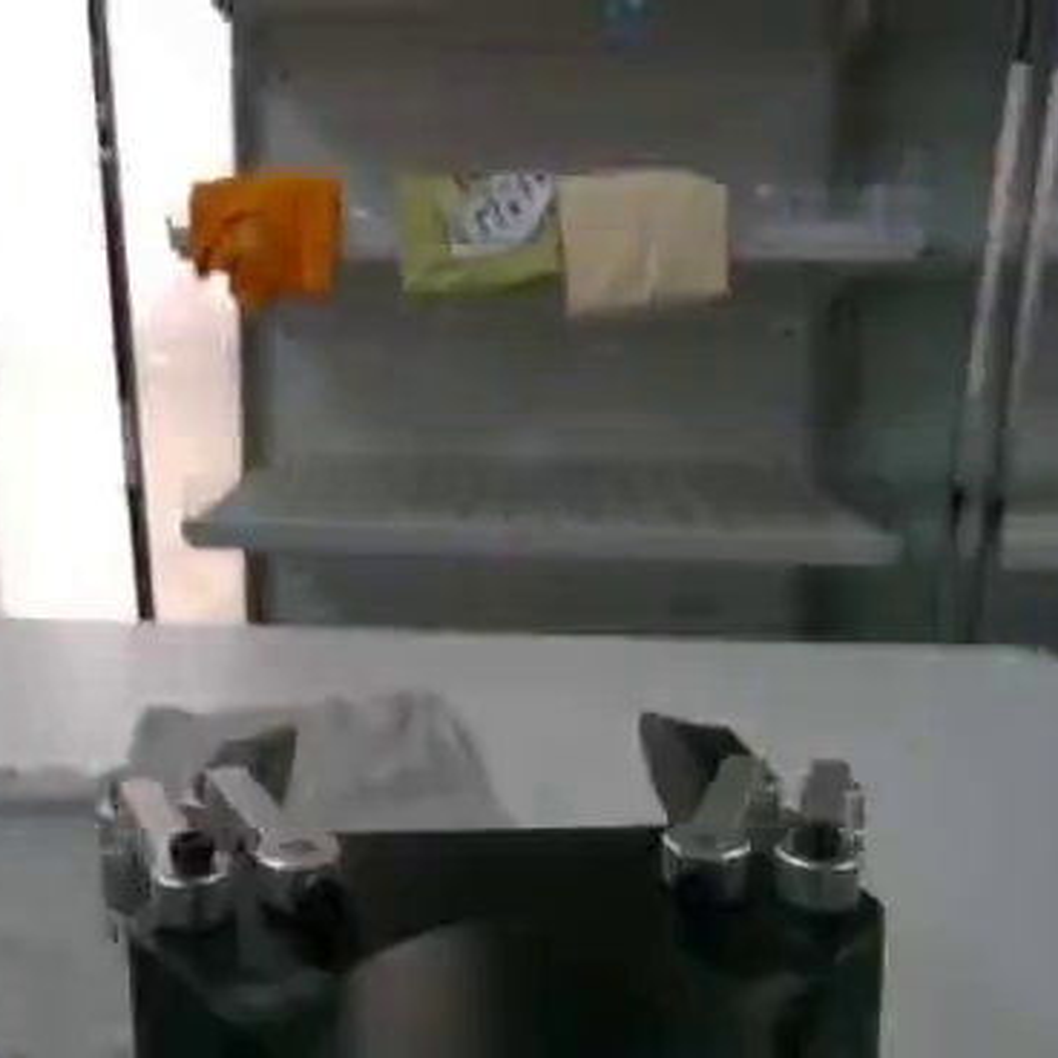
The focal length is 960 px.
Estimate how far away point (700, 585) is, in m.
1.544
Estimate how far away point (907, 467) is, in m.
1.382
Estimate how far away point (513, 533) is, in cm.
119.8
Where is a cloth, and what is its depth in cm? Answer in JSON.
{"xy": [642, 214], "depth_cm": 110.1}
